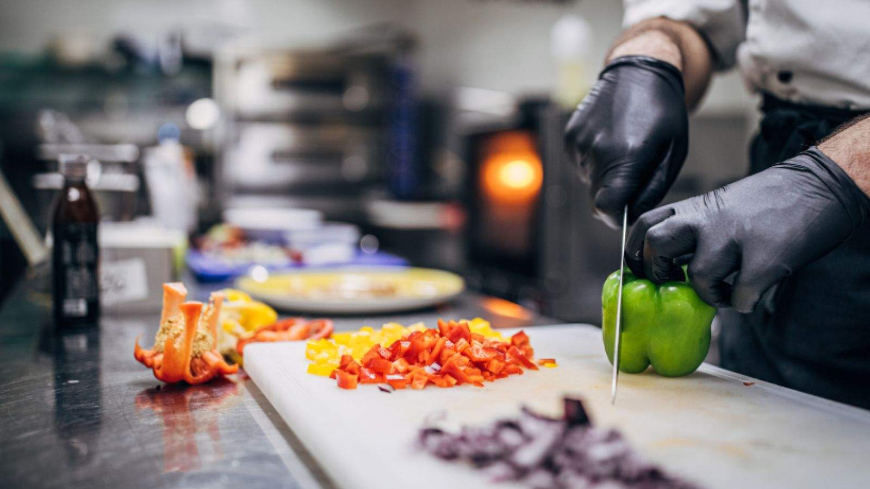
| the brown glass bottle at (76, 247) real width | 4.6 centimeters |
| depth of the chef's knife at (619, 309) | 90.6 centimeters |
| required jaw opening for the black nitrile glove at (631, 136) | 11.0 centimeters |
| the brown glass bottle at (76, 247) real-world length | 17.2 centimeters |
| length (the yellow rimmed plate at (354, 289)) | 28.0 centimeters |
| measured depth of the brown glass bottle at (76, 247) | 111.9 centimeters |
